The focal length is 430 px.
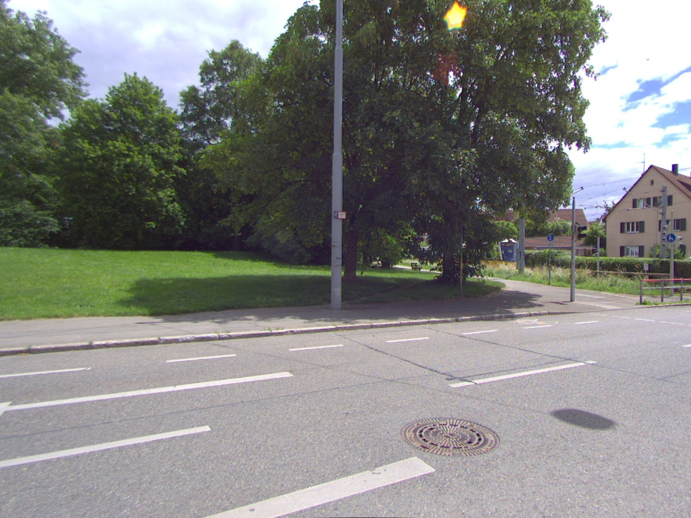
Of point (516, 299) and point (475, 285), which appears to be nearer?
point (516, 299)

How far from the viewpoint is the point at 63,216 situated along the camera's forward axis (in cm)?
4024

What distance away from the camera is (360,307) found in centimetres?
1200

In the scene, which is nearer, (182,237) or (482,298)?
(482,298)

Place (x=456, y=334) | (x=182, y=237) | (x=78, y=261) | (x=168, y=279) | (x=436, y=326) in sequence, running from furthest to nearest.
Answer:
(x=182, y=237) → (x=78, y=261) → (x=168, y=279) → (x=436, y=326) → (x=456, y=334)

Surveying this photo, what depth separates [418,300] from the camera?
1398 cm

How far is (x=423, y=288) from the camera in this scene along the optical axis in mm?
16412

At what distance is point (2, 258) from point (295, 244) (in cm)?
1798

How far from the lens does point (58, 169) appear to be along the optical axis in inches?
1335

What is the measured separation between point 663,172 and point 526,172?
47198 mm

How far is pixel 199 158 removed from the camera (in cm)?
1769

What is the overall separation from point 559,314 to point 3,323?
44.6ft

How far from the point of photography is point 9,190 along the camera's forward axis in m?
41.9

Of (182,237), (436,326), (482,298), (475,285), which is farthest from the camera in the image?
(182,237)

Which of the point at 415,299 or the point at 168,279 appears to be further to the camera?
the point at 168,279

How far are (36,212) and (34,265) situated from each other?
77.1ft

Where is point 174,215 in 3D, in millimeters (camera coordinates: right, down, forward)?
(-14203, -3476, 36253)

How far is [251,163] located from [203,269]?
1000 cm

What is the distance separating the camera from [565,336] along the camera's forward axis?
837 centimetres

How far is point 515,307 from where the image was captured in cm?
1276

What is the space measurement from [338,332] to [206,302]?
4.62 m

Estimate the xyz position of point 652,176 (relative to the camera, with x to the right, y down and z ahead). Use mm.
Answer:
(36462, -9360, 48776)

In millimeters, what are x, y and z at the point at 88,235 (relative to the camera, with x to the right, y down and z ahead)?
(-20263, -1816, 34662)
